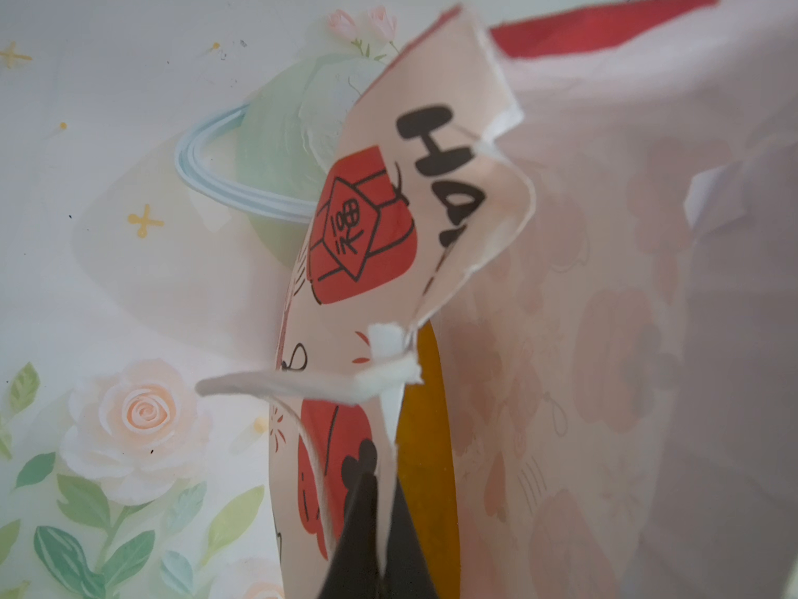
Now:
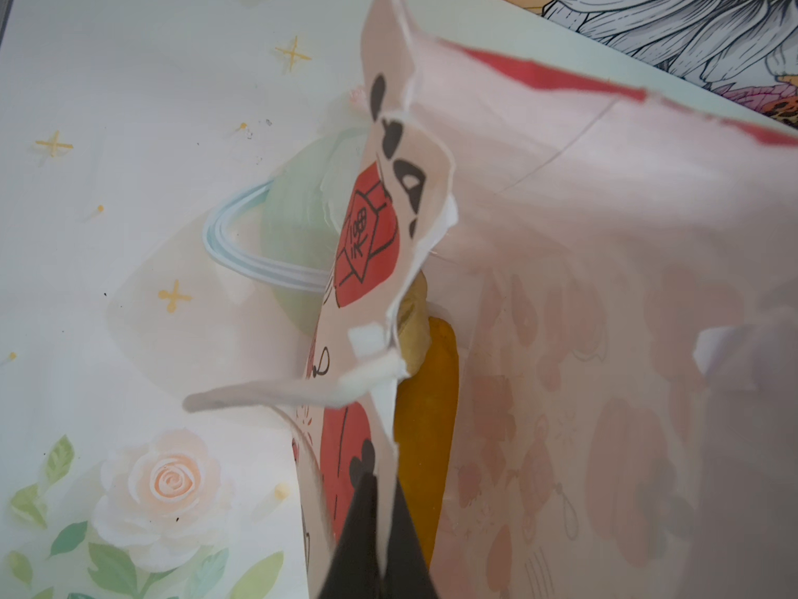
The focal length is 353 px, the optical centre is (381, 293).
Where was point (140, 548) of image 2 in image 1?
[113, 481]
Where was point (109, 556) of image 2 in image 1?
[79, 489]
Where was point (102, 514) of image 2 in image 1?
[71, 445]
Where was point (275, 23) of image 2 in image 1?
out of view
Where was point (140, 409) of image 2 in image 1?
[109, 337]
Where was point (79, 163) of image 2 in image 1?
[39, 76]
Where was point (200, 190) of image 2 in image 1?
[171, 111]
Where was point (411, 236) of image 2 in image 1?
moved
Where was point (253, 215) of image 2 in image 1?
[228, 140]
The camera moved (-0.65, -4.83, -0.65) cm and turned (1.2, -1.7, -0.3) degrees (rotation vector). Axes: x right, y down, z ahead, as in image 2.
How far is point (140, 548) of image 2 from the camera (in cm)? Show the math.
In image 1: (113, 481)
Lens distortion: small, but non-square pixels can throw off triangulation
Depth by eye: about 26.6 cm
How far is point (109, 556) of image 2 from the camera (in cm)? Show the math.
In image 1: (79, 489)
Lens distortion: small, but non-square pixels can throw off triangulation
Depth by eye: about 26.2 cm
